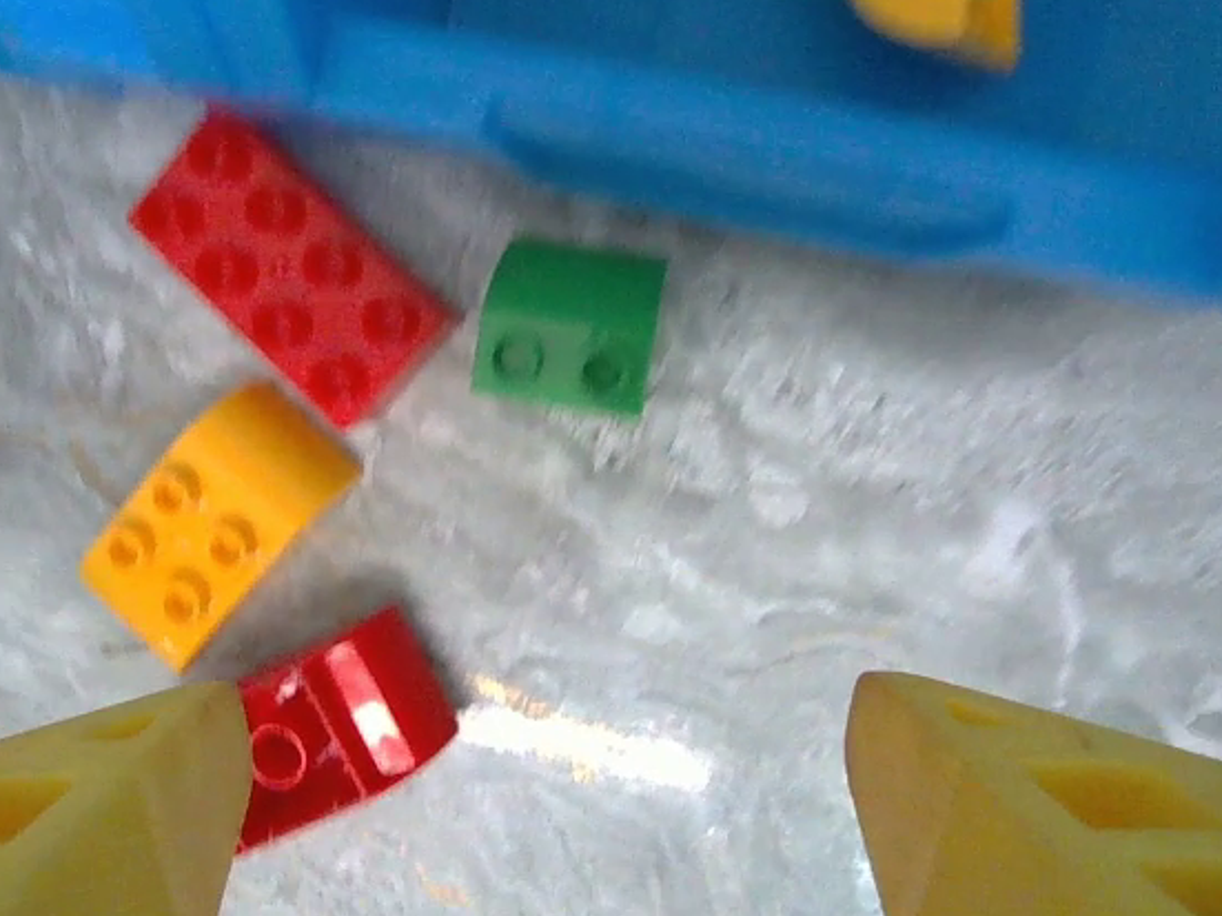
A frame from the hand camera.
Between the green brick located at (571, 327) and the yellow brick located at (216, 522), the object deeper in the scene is the yellow brick.
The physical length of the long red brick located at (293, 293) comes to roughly 6 centimetres.
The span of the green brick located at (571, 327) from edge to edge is 3 centimetres.
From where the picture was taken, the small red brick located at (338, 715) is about 18 centimetres away.
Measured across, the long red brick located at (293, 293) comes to 3 centimetres.
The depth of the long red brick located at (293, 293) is 17 centimetres.
